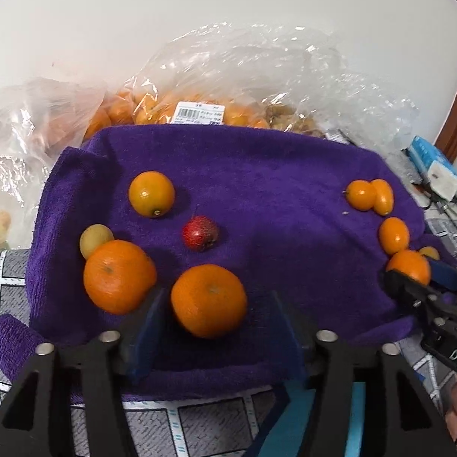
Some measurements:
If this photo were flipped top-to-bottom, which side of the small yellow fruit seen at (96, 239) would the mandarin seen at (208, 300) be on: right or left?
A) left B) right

B)

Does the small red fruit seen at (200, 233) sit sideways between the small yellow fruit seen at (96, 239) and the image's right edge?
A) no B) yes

B)

